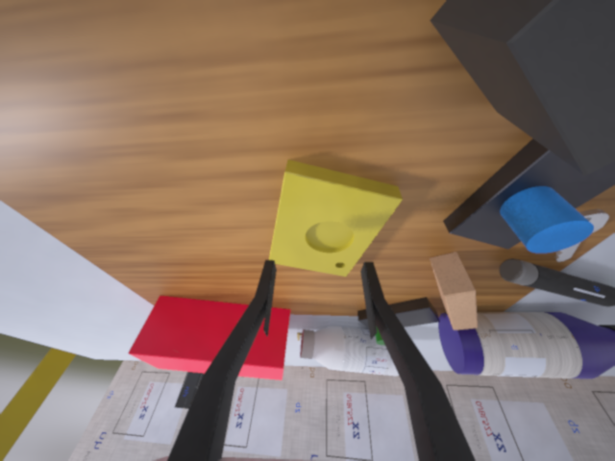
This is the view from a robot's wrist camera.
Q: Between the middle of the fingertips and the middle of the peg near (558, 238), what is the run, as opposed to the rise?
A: ~10 centimetres.
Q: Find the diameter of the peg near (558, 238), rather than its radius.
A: ~2 centimetres.
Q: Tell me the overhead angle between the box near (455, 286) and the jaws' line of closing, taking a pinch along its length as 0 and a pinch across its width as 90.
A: ~60 deg.
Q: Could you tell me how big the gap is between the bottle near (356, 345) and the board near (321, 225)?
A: ~12 centimetres.
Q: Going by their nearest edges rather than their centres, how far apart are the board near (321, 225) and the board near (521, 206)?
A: ~4 centimetres.
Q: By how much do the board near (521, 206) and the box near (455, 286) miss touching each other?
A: ~2 centimetres.
